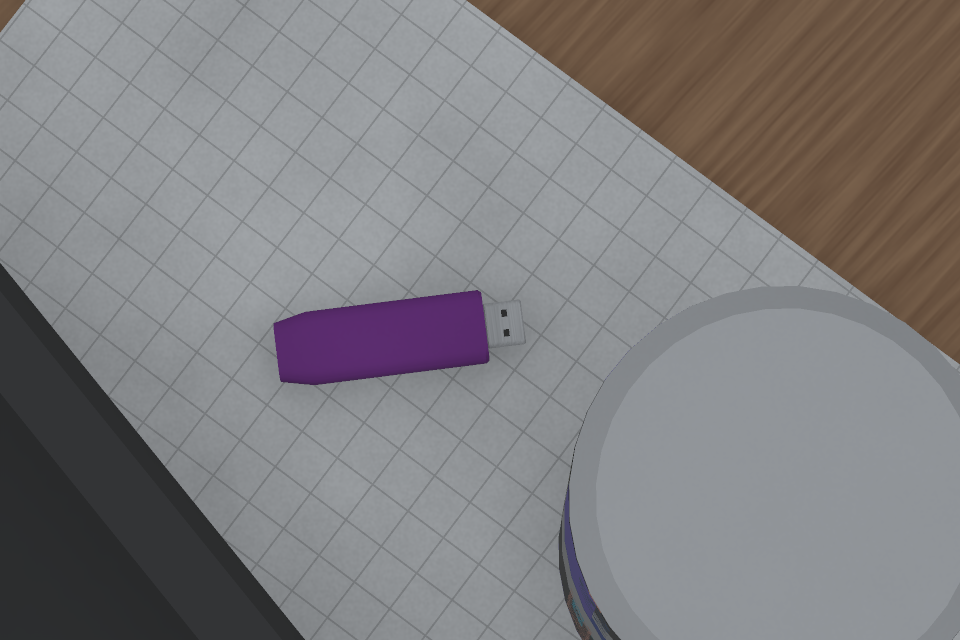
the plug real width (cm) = 1.3
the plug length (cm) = 4.5
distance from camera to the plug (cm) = 71.0
